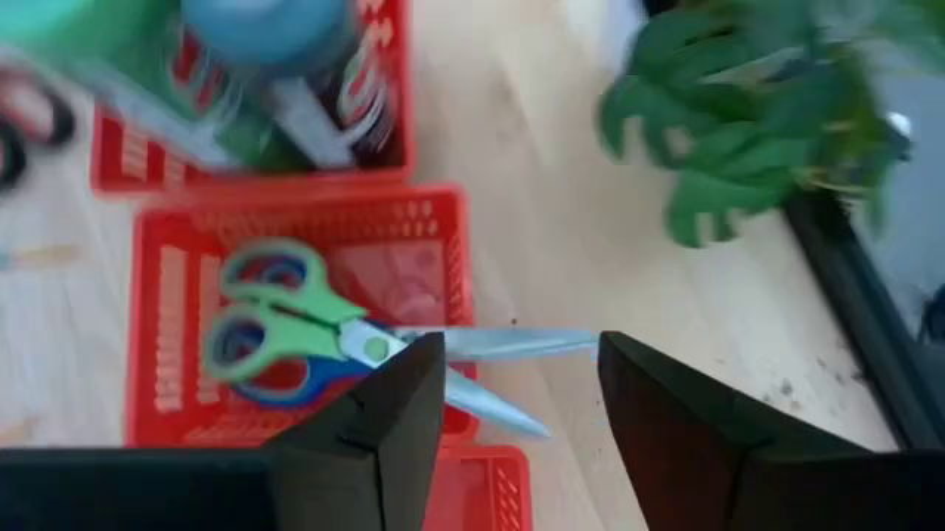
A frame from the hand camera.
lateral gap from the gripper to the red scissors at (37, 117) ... left by 27cm
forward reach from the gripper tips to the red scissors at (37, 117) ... 19cm
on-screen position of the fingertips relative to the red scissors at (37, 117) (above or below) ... below
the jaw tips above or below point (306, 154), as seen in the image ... below
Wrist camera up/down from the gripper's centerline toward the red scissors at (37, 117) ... up
